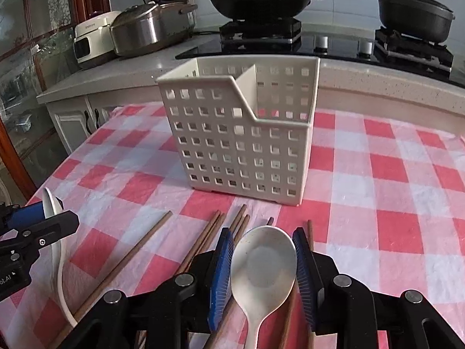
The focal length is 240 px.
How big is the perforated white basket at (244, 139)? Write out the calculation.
Physical size ≈ 16.1 cm
Opposite edges: (228, 193), (239, 55)
Size in the image = √((239 - 228)² + (193 - 55)²) = 138 px
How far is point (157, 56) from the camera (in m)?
0.617
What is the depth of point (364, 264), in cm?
20.8
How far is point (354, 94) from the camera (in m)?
0.413
